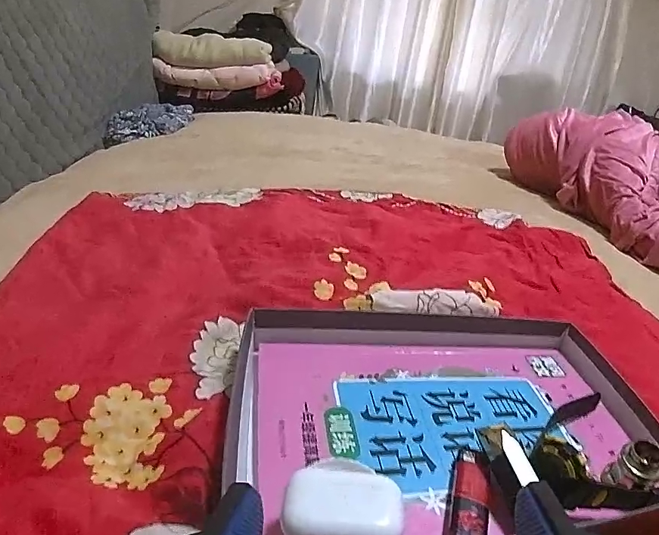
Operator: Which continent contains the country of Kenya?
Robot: Africa
Operator: Kindly provide the distance between the pink book seen at (x=322, y=399) and the red lighter seen at (x=467, y=505). Answer in inches. Number only.
Robot: 5
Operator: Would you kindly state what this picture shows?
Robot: The picture shows an open box containing a pink book and assorted small objects, placed on a red floral cloth on a bed.
Operator: Could you check which is nearer to the camera, the red lighter seen at (x=467, y=505) or the pink book seen at (x=322, y=399)?
Robot: red lighter
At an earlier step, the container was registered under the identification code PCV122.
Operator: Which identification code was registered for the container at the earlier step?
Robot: The container was registered under the code PCV122.
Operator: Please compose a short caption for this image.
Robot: Box of small items on a red floral cloth in a bedroom.
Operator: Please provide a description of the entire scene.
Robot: A shallow open box rests on a red floral cloth spread over a beige bed, and it holds a pink book with Chinese characters along with several small items, including a rounded white case and a red cylindrical object. Folded bedding is stacked in the background near pale curtains, and a bundle of pink fabric lies on the right. A grey quilted surface is visible on the left.
